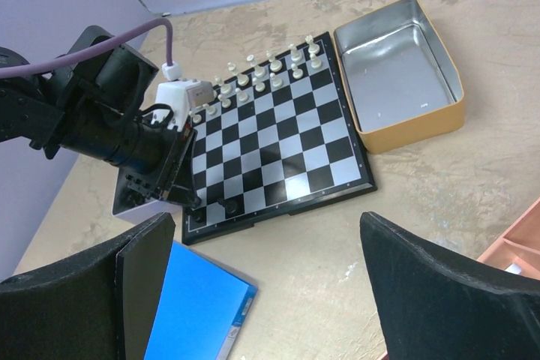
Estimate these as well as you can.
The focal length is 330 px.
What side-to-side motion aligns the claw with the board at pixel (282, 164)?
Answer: right by 0.019 meters
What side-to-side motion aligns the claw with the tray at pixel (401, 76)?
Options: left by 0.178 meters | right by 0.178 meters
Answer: right by 0.178 meters
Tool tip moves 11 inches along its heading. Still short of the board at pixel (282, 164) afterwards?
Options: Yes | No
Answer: No
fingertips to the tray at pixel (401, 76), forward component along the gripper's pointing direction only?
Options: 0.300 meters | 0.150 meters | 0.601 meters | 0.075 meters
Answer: 0.300 meters
